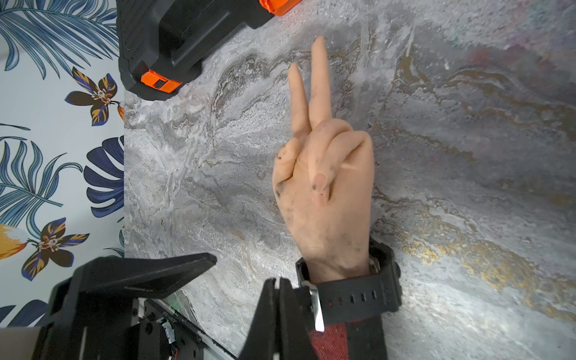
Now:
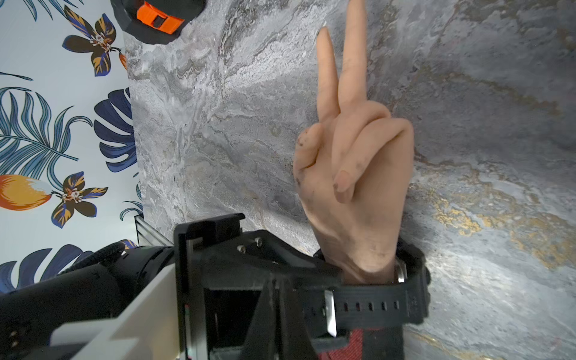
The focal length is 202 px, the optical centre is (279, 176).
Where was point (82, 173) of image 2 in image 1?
[64, 219]
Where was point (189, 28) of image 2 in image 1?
[186, 88]
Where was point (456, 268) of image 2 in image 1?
[425, 297]
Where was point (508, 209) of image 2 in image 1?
[456, 238]
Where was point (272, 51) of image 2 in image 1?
[257, 109]
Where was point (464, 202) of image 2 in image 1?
[422, 234]
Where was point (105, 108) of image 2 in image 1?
[97, 155]
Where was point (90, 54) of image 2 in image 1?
[90, 107]
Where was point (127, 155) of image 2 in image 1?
[114, 199]
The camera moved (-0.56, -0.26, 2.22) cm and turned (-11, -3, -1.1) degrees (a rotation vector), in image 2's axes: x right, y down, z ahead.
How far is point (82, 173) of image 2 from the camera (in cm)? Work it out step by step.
Match in image 1: (64, 219)
Lens distortion: small
With the camera's turn undone = (64, 219) rotated by (11, 3, 1.1) degrees = (89, 175)
Parallax in x = 89 - 82 = 7 px, too small to triangulate
Depth by eye ~ 50.4 cm
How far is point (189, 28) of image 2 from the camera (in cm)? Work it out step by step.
Match in image 1: (186, 88)
Lens distortion: small, but non-square pixels can throw off triangulation
Depth by eye ~ 30.9 cm
